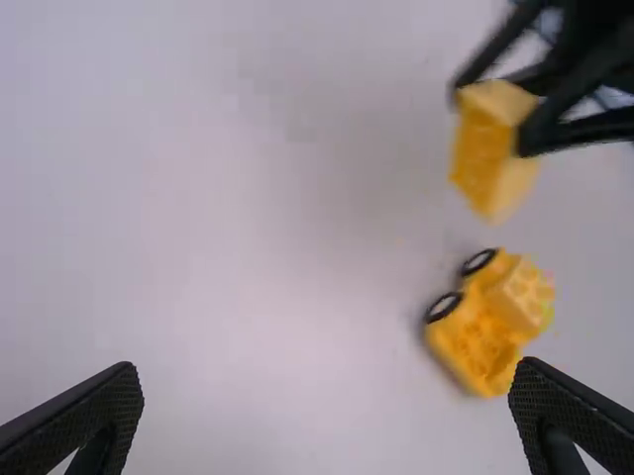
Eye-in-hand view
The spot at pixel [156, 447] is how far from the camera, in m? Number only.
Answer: 0.165
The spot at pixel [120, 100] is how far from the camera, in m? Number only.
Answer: 0.217
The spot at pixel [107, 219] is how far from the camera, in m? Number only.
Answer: 0.191
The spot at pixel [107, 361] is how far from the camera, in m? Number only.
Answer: 0.170
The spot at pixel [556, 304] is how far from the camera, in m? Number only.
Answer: 0.297
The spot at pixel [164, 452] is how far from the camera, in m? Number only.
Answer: 0.166
